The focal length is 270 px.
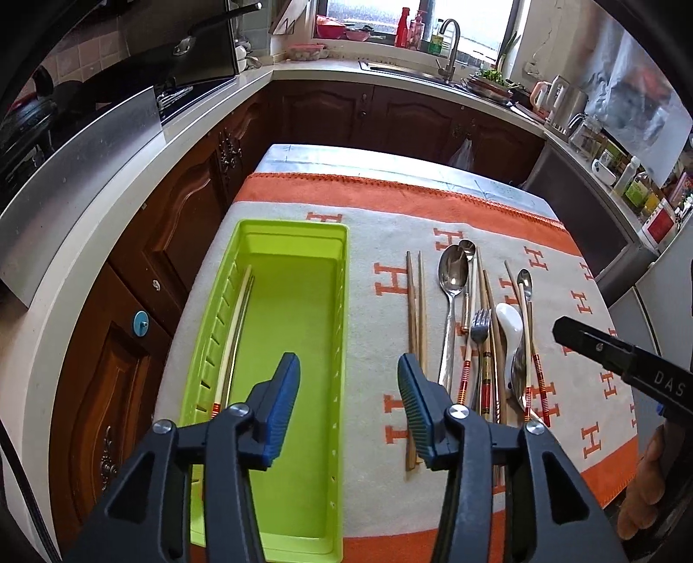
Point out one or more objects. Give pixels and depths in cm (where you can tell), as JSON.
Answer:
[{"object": "white ceramic spoon", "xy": [511, 321], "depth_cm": 26.1}, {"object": "orange-and-cream cloth", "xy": [433, 204], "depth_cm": 39.0}, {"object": "lime-green tray", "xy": [338, 303]}, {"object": "large steel spoon", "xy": [453, 277], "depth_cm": 28.9}, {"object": "fork", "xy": [479, 329], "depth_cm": 24.9}]

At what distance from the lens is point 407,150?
895mm

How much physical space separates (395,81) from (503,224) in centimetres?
66.0

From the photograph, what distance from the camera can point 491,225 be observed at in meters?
0.383

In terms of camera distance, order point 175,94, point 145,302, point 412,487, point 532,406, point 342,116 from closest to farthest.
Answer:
1. point 412,487
2. point 532,406
3. point 145,302
4. point 175,94
5. point 342,116

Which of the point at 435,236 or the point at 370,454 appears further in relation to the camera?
the point at 435,236

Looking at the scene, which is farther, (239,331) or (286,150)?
(286,150)

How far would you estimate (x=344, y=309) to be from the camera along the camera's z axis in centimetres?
21.2

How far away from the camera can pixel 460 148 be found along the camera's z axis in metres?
0.856

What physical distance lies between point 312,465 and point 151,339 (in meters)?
0.310

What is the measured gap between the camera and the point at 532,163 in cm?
84.3

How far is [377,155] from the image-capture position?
0.473m

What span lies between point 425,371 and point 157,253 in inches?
15.96

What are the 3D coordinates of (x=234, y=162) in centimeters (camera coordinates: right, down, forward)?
(-27.3, -32.2, 55.8)

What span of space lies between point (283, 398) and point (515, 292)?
0.339 meters

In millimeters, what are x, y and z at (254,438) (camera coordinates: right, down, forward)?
(-27, 44, 68)

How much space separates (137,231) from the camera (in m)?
0.269

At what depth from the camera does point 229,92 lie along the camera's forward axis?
43.3cm
